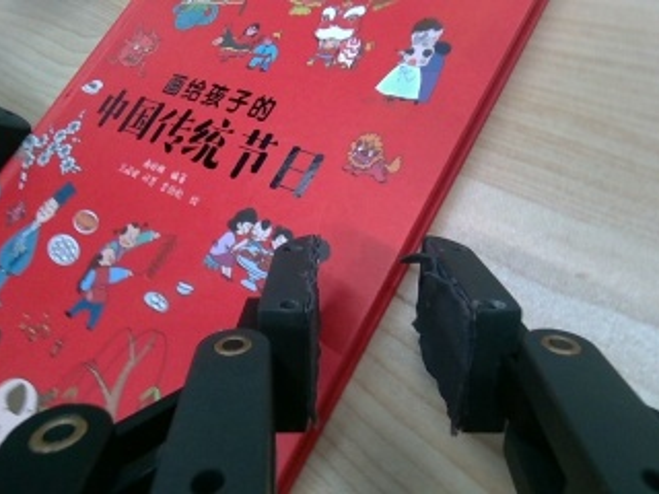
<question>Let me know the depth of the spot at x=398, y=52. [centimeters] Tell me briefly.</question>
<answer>Approximately 14.8 centimetres.</answer>
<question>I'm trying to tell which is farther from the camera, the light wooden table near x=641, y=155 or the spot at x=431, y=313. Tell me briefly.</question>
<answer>The light wooden table near x=641, y=155.</answer>
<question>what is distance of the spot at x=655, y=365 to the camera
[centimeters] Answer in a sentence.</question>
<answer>The camera is 9.4 centimetres from the spot at x=655, y=365.</answer>
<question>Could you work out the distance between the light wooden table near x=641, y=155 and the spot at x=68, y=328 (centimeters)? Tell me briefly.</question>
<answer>About 17.6 centimetres, straight-line.</answer>
